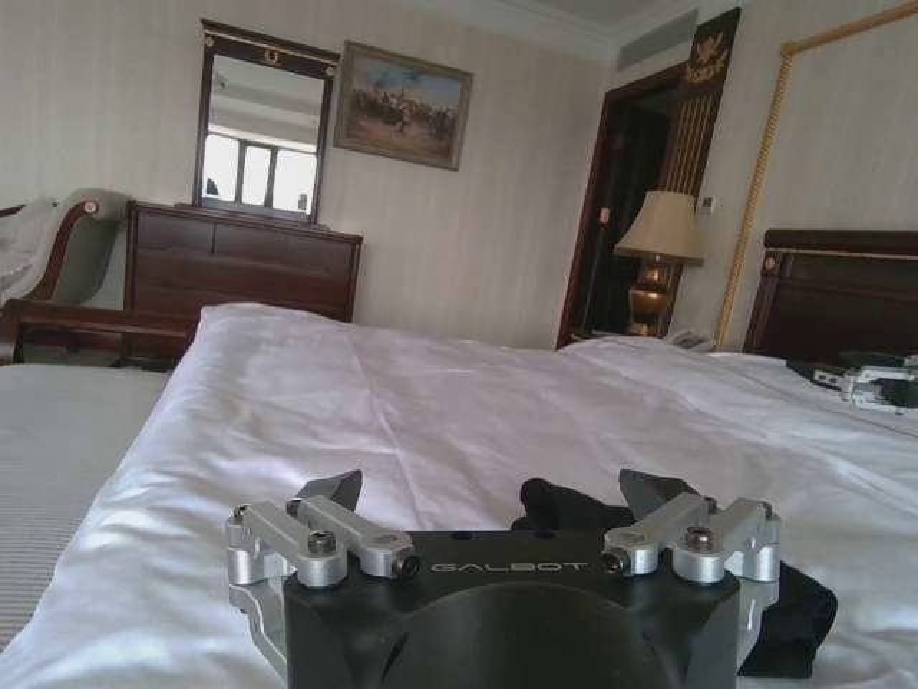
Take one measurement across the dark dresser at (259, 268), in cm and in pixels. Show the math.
Actual span ≈ 114.7 cm
Edges: (127, 255), (356, 278)
Span in the image = √((356 − 127)² + (278 − 255)²) = 230 px
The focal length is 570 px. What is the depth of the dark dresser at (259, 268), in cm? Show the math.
Depth = focal length × actual span ÷ span in the image = 570 × 114.7 ÷ 230 = 284.3 cm
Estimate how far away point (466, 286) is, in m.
3.909
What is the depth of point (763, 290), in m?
2.369
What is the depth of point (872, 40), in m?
2.120
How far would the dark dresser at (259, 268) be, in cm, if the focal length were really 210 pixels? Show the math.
Depth = focal length × actual span ÷ span in the image = 210 × 114.7 ÷ 230 = 104.7 cm
